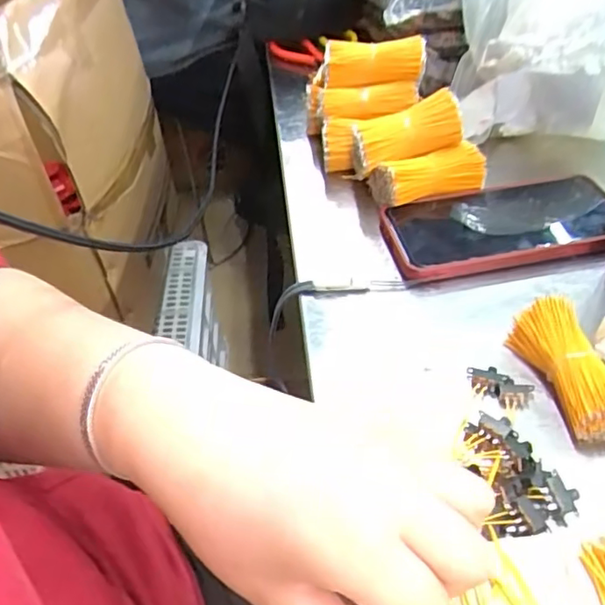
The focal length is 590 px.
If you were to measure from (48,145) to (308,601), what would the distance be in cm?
56.9

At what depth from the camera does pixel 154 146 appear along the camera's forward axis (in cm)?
88.8

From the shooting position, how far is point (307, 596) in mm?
217

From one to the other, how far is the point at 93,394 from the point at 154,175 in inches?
28.86

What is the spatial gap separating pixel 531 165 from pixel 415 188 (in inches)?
6.45

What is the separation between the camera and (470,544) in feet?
0.716

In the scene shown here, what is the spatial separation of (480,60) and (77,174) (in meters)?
0.439

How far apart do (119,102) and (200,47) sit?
16.06 inches

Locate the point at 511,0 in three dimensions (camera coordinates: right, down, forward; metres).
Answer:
(0.167, -0.241, 0.471)

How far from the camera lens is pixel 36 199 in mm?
656

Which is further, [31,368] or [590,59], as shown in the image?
[590,59]

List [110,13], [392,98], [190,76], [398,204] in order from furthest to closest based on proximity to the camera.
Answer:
[190,76] → [110,13] → [392,98] → [398,204]

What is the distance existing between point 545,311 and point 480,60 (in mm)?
249

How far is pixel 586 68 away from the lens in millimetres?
450

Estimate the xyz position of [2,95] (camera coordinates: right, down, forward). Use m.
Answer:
(-0.297, -0.205, 0.583)

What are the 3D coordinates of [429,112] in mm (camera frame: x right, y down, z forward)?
(96, -144, 448)

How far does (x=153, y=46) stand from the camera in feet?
3.695

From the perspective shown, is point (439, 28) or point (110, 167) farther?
point (110, 167)

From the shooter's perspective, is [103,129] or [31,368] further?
[103,129]

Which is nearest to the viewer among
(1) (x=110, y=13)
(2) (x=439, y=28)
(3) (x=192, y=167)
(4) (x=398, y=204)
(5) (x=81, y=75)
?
(4) (x=398, y=204)

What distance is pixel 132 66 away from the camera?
2.663ft

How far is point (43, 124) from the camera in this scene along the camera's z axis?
2.022 feet

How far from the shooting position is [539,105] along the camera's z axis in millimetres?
485
